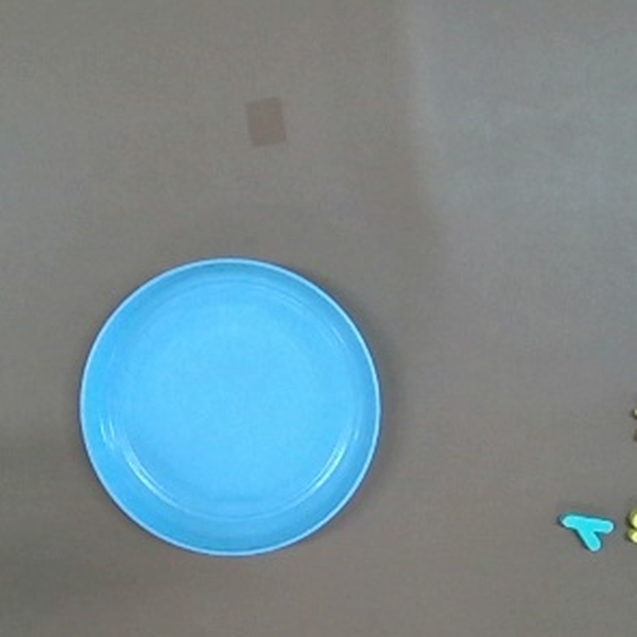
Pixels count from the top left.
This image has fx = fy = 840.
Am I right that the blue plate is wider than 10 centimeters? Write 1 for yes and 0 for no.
1

